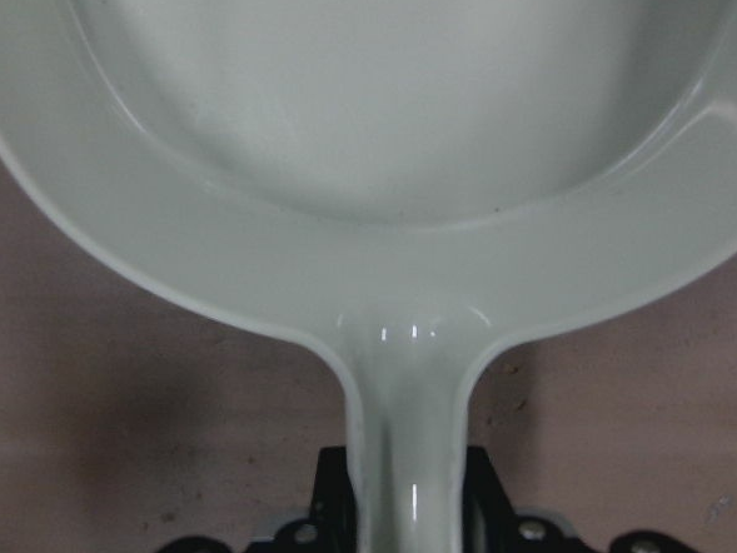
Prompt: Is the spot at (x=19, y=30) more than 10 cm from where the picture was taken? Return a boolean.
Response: True

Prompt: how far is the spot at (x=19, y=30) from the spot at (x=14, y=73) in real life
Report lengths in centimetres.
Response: About 1.4 cm apart.

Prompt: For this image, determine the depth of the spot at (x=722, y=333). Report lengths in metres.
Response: It's roughly 0.205 m from the lens.

